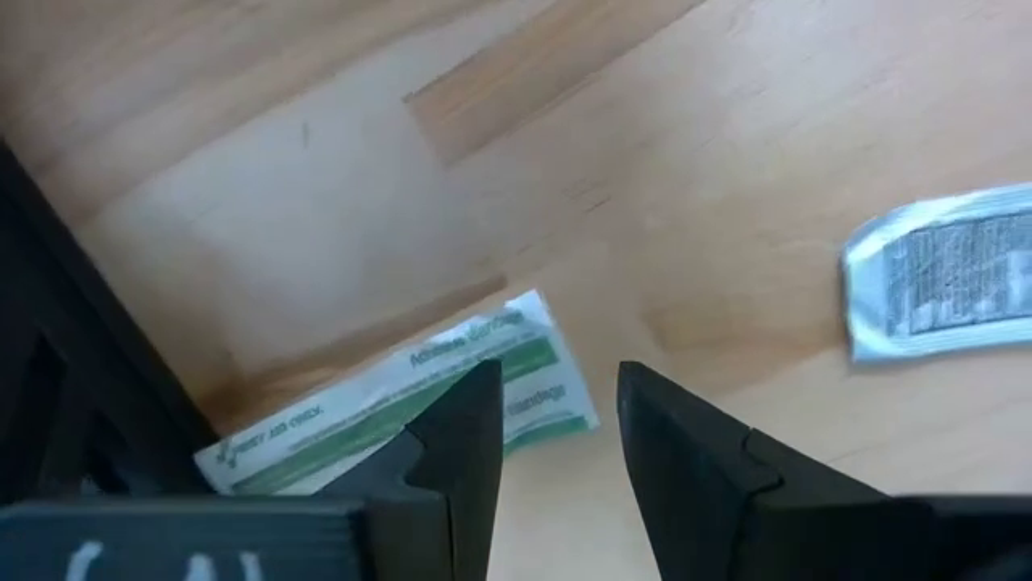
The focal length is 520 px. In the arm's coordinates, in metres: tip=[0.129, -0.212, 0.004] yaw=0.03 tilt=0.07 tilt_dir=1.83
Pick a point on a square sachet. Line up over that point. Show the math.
Square sachet: at (945, 291)
Going straight down, the gripper lands at: (566, 375)
Gap right in the image ≈ 0.076 m
Gap up in the image ≈ 0.021 m
Image right, in the arm's axes = (cos(yaw), sin(yaw)) = (cos(0.03), sin(0.03)) = (1.000, 0.030)
Image up, in the arm's axes = (-sin(yaw), cos(yaw)) = (-0.030, 1.000)
Move = gap right · image right + gap up · image up = 0.076 · (1.000, 0.030) + 0.021 · (-0.030, 1.000) = (0.075, 0.023) m
Goal = tip + move = (0.129, -0.212) + (0.075, 0.023) = (0.204, -0.189) m
Distance to move = √(0.075² + 0.023²) = 0.078 m
Lined up before moving (within 0.02 m)? 0.078 ≥ 0.02, so no
